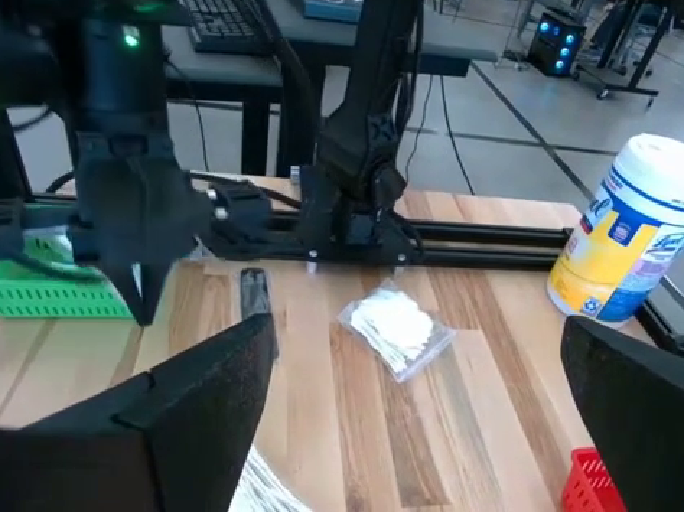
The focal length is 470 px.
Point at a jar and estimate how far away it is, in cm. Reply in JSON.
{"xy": [642, 228], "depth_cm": 47.8}
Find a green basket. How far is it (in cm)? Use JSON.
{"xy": [32, 287], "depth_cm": 39.5}
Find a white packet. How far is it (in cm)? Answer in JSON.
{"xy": [393, 329], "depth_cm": 48.1}
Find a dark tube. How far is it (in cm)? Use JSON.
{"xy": [256, 293], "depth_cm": 50.5}
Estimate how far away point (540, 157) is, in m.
3.164
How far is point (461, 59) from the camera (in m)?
0.924
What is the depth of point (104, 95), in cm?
24.9
